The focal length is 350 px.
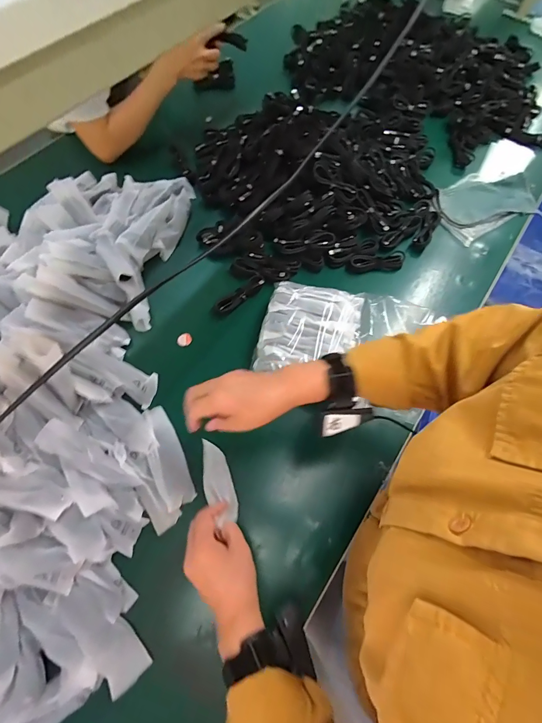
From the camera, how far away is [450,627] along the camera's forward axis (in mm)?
179

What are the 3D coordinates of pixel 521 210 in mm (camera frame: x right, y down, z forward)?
(572, -345, 795)

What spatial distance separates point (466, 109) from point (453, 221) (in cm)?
37.5

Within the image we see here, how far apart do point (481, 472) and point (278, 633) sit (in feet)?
0.94

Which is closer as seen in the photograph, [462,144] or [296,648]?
[296,648]

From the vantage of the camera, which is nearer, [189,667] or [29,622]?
[29,622]

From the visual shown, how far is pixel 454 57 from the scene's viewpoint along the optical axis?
0.94 m

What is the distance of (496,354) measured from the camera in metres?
0.31

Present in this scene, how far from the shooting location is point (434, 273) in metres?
0.71

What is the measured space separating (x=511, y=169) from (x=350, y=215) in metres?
0.49

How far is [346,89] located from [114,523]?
47.76 inches

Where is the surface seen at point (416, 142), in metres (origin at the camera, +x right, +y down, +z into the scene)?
(0.359, -0.541, 0.857)

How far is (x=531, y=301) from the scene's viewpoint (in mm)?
1509

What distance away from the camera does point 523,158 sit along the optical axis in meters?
0.87

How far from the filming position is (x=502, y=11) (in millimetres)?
1223

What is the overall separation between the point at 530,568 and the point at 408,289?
0.62 meters

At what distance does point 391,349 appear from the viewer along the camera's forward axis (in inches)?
15.54

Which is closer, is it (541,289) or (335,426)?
(335,426)

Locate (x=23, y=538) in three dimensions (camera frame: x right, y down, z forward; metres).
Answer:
(-0.297, 0.212, 0.417)

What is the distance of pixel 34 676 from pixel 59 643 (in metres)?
0.04

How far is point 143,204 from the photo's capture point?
0.71m

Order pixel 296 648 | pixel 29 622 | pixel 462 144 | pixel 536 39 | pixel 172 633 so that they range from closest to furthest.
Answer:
pixel 296 648 < pixel 29 622 < pixel 172 633 < pixel 462 144 < pixel 536 39

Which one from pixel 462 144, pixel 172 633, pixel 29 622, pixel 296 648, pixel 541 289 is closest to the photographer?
pixel 296 648
